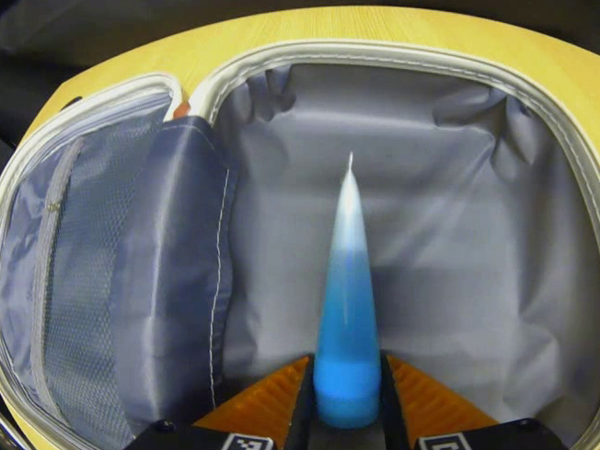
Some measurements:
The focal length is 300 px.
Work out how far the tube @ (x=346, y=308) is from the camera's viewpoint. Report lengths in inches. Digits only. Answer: 4.8
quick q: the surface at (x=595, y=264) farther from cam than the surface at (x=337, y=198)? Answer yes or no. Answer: No
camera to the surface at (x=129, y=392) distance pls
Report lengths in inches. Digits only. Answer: 3.1
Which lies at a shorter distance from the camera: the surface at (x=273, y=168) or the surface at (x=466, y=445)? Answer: surface at (x=466, y=445)
